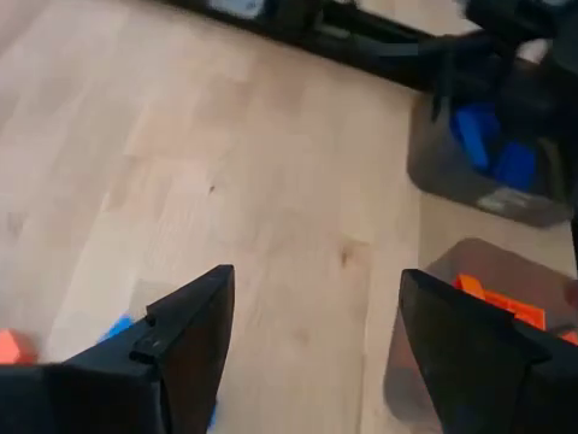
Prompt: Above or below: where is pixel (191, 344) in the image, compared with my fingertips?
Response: Below.

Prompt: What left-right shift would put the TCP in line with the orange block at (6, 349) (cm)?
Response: 18.1 centimetres to the left.

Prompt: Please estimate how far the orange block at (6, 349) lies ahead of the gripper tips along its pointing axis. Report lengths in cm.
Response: 9.7 centimetres.

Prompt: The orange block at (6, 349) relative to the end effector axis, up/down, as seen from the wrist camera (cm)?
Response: 9.8 centimetres down.

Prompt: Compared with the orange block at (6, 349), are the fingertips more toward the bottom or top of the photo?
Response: Top.

